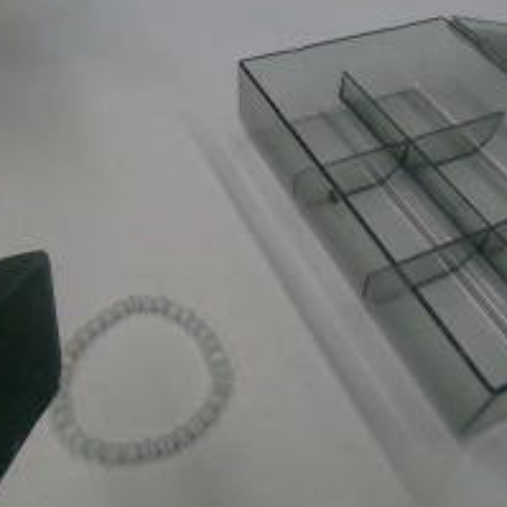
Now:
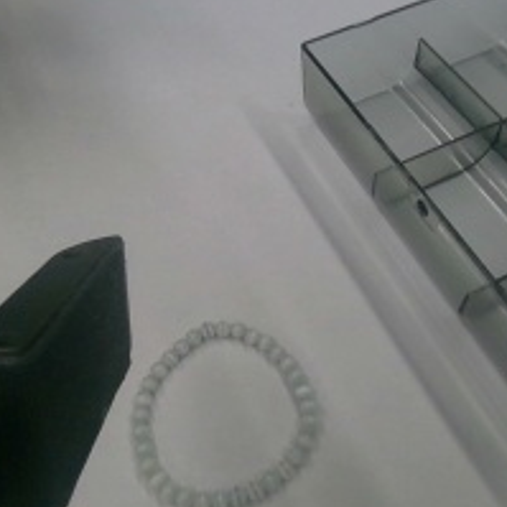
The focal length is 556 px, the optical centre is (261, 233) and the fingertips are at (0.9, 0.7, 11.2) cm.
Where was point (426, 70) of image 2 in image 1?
[350, 100]
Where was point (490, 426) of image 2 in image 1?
[384, 395]
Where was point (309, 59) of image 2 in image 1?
[246, 76]
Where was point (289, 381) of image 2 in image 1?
[205, 349]
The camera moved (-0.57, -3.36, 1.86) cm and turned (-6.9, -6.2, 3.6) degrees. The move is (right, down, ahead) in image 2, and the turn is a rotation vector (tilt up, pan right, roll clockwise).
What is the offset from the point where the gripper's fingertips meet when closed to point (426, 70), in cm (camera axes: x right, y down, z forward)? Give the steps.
In image 1: (350, 100)
Lens distortion: small
Corrected for the turn = (350, 100) rotated by (6.9, 6.2, -3.6) degrees = (406, 15)
Parallax in y = 15 - 70 = -55 px
Pixels from centre = 15 - 233 = -218 px
Depth = (focal length × move down - pixels from centre × move ahead) / parallax = (556 × (-3.36) - (-218) × 1.86) / (-55) = (-1868.16 - (-405.48)) / (-55) = -1462.68 / (-55) = 26.6 cm
Right of the camera = (x - centre x) × depth / focal length = (426 - 261) × 26.6 / 556 = 7.9 cm
Down from the camera = (y - centre y) × depth / focal length = (70 - 233) × 26.6 / 556 = -7.8 cm
Offset = (right, down, depth) - fingertips = (7.9, -7.8, 26.6) - (0.9, 0.7, 11.2) = (7.0, -8.5, 15.4) cm
Between the fingers? no
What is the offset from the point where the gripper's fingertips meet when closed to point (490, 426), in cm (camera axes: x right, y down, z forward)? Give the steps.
In image 1: (384, 395)
Lens distortion: small
Corrected for the turn = (384, 395) rotated by (6.9, 6.2, -3.6) degrees = (453, 318)
Parallax in y = 318 - 426 = -108 px
Pixels from centre = 318 - 233 = 85 px
Depth = (focal length × move down - pixels from centre × move ahead) / parallax = (556 × (-3.36) - 85 × 1.86) / (-108) = (-1868.16 - 158.1) / (-108) = -2026.26 / (-108) = 18.8 cm
Right of the camera = (x - centre x) × depth / focal length = (490 - 261) × 18.8 / 556 = 7.7 cm
Down from the camera = (y - centre y) × depth / focal length = (426 - 233) × 18.8 / 556 = 6.5 cm
Offset = (right, down, depth) - fingertips = (7.7, 6.5, 18.8) - (0.9, 0.7, 11.2) = (6.8, 5.8, 7.6) cm
Between the fingers? no
